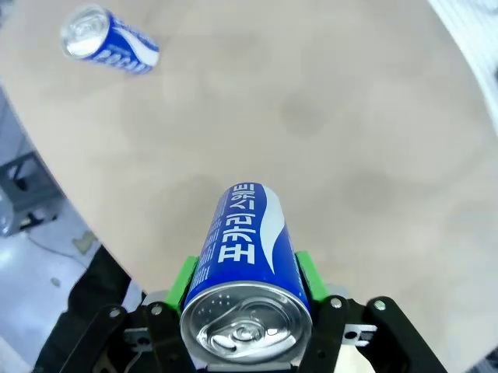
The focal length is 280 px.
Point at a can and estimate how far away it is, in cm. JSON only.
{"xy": [246, 312], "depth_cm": 10.0}
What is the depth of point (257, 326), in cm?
10.0
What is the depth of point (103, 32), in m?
0.189
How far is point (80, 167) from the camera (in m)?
0.355
